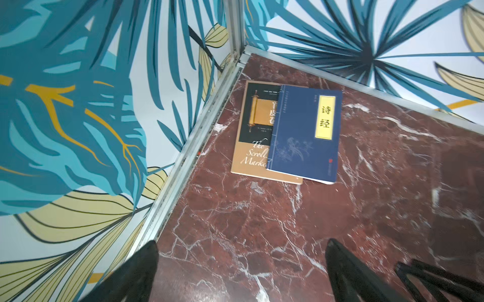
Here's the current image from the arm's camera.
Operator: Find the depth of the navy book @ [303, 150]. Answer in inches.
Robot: around 13.4 inches
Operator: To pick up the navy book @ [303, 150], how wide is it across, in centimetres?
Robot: around 13.1 centimetres
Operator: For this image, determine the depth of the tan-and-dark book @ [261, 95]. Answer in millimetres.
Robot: around 390 millimetres
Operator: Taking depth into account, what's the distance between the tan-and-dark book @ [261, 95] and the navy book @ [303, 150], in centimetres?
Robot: around 15.1 centimetres
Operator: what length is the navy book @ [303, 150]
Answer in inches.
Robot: around 7.3 inches
